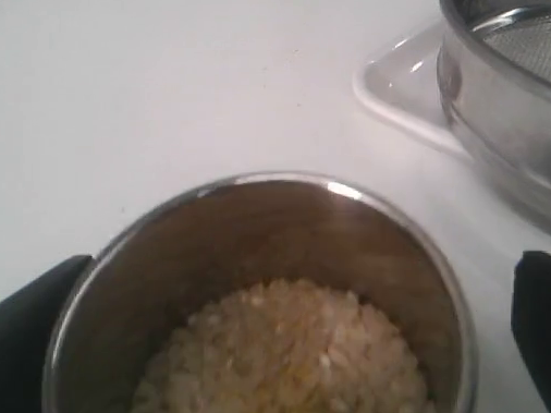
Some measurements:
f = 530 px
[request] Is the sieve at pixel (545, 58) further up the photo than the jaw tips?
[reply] Yes.
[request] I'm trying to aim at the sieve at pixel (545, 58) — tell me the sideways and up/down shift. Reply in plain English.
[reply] 122 millimetres to the right and 19 millimetres up, then it's aligned.
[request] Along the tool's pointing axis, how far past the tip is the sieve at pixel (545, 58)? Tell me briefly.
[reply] Estimated 170 millimetres.
